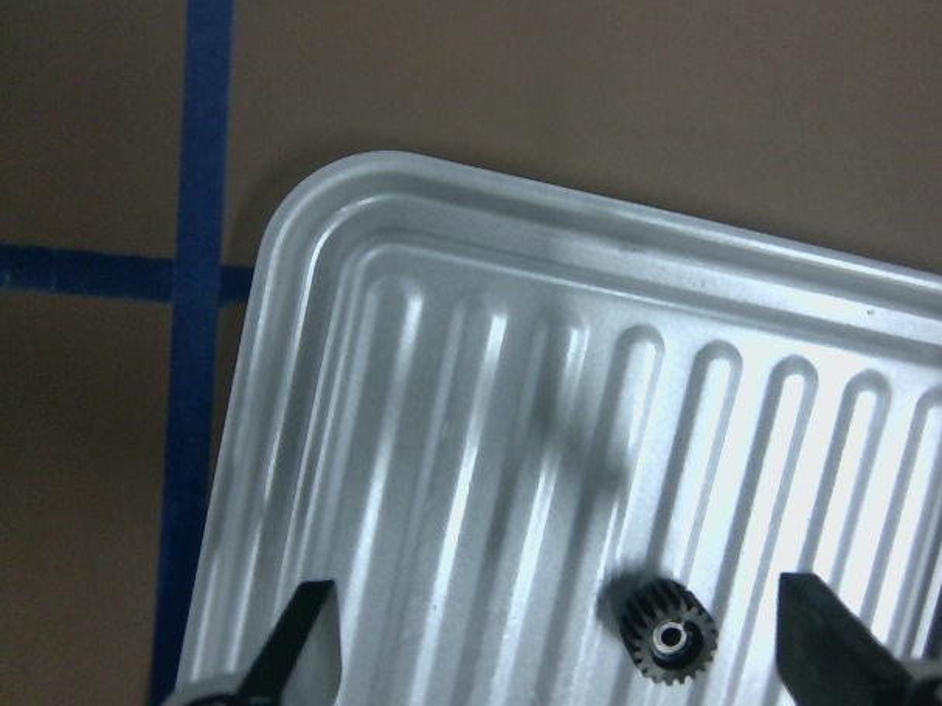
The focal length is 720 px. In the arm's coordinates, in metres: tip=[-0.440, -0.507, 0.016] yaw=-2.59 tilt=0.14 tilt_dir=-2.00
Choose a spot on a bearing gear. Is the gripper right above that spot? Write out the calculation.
Bearing gear: at (668, 629)
Spot straight below the gripper: (538, 563)
Offset right in the image ≈ 0.031 m
Offset up in the image ≈ -0.017 m
Image right, in the arm's axes = (cos(yaw), sin(yaw)) = (cos(-2.59), sin(-2.59)) = (-0.852, -0.524)
Image up, in the arm's axes = (-sin(yaw), cos(yaw)) = (0.524, -0.852)
Move = offset right × image right + offset up × image up = 0.031 × (-0.852, -0.524) + (-0.017) × (0.524, -0.852) = (-0.035, -0.002) m
Target = tip + move = (-0.440, -0.507) + (-0.035, -0.002) = (-0.475, -0.509) m
Distance to move = √((-0.035)² + (-0.002)²) = 0.035 m
Lined up (within 0.02 m)? 0.035 ≥ 0.02, so no
